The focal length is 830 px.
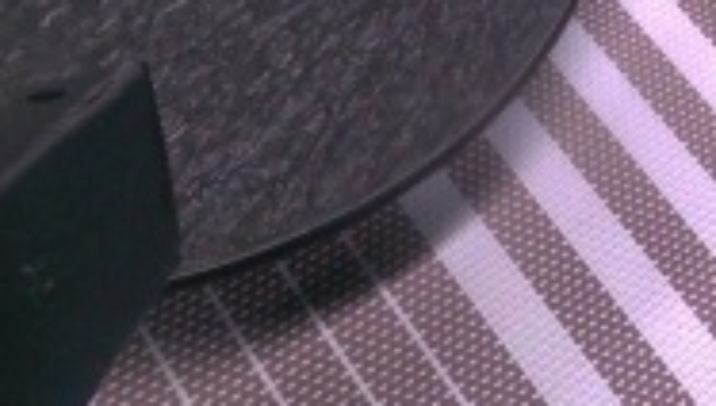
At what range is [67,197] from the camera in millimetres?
76

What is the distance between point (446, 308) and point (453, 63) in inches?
1.77

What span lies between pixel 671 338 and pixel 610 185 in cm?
3.3

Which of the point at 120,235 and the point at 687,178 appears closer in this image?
the point at 120,235

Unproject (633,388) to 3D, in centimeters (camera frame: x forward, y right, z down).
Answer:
(14.7, 5.0, 3.4)

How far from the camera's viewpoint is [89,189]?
0.079m

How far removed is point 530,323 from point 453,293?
15 millimetres

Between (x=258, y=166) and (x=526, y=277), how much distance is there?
53mm

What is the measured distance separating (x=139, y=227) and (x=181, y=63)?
7.8cm

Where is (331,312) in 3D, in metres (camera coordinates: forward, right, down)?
(0.155, -0.004, 0.020)

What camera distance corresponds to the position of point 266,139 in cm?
14.8

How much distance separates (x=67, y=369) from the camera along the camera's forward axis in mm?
78

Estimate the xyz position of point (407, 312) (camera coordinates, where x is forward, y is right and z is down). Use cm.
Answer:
(15.4, 1.0, 2.0)

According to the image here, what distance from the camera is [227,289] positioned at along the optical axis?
6.22 inches

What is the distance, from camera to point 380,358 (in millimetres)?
152

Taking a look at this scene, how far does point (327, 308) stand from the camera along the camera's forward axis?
0.510ft

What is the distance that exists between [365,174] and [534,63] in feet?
0.120

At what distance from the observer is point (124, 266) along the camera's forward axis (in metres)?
0.085

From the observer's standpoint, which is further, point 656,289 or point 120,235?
point 656,289

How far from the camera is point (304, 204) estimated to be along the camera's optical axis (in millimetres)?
140

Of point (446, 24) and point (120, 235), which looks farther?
point (446, 24)
